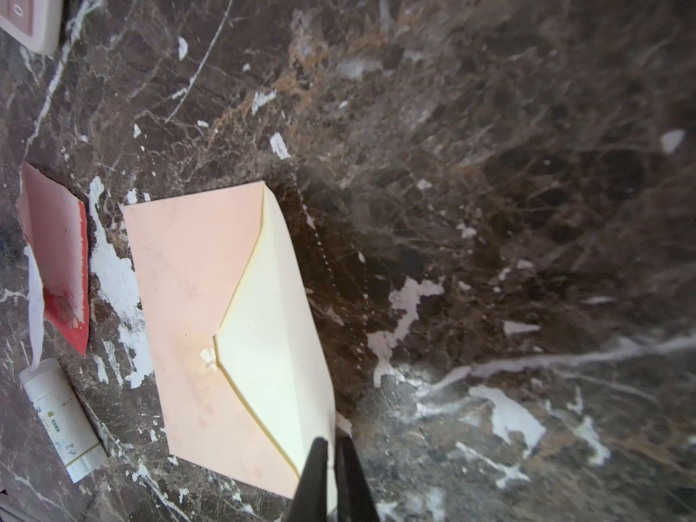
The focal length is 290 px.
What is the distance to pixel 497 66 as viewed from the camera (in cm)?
9.1

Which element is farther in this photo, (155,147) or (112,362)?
(112,362)

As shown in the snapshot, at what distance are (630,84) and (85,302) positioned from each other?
1.011ft

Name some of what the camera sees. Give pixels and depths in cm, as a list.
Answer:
- white glue stick (60, 420): 23.0 cm
- letter (60, 252): 21.2 cm

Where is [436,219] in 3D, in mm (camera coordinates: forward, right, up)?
(106, 31, 14)

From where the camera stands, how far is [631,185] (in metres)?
0.085

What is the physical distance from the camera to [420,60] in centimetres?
9.8

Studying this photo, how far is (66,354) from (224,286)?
217mm

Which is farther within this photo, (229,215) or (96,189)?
(96,189)

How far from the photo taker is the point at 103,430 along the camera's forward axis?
0.243 m

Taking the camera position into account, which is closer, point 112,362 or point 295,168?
point 295,168

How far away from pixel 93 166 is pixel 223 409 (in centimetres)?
16.5

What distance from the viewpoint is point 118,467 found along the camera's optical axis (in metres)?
0.244

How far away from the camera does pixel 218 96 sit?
13.0 cm

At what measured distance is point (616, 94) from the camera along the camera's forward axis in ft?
0.271

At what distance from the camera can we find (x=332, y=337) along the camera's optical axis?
13.1cm

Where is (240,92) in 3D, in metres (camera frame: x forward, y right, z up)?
(0.125, -0.047, 0.069)

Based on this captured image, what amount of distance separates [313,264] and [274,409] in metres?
0.080
